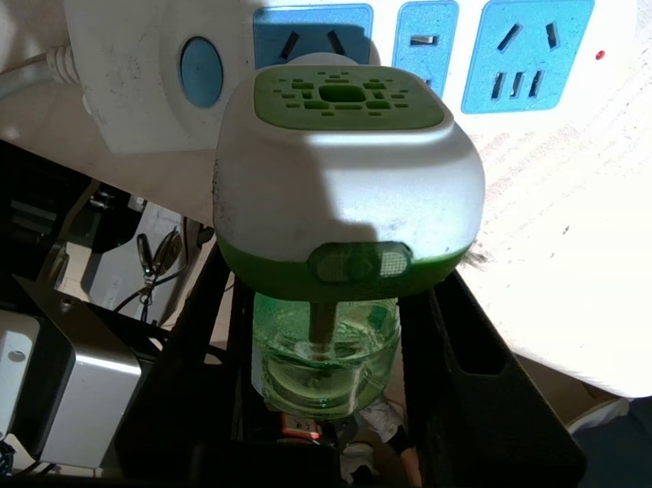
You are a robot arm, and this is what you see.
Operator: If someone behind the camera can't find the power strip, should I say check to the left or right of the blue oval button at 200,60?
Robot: Right
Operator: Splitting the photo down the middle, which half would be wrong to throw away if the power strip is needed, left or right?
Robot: Right
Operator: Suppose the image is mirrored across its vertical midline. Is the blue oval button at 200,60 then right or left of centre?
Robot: Right
